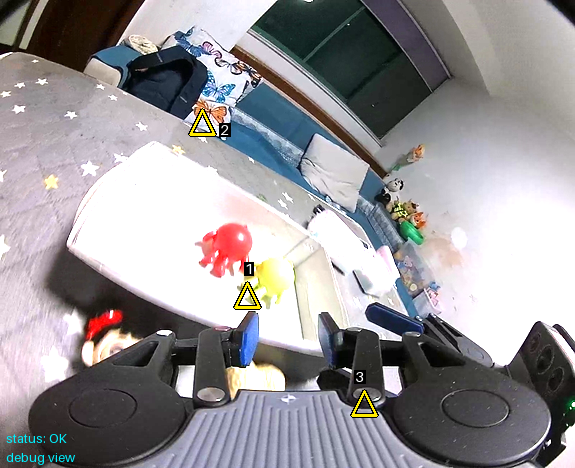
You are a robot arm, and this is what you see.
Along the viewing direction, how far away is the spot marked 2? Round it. 1.3 m
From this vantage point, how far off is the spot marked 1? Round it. 0.3 m
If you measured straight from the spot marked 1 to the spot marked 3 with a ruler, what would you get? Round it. 0.3 m
